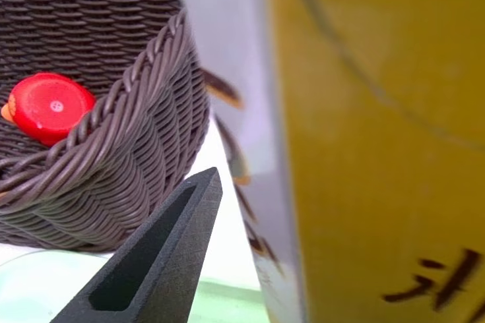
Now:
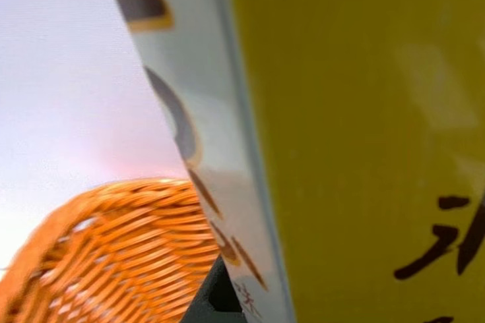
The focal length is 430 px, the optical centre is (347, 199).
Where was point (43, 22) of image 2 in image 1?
out of view
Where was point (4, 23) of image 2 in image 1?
out of view
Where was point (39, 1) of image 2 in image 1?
out of view
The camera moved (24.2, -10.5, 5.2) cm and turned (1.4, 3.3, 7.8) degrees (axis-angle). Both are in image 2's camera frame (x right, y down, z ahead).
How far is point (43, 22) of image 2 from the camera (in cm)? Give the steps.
In image 1: out of view, so can't triangulate
Depth: about 14.9 cm
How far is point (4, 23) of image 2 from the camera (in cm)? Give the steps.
In image 1: out of view, so can't triangulate
Depth: about 15.0 cm
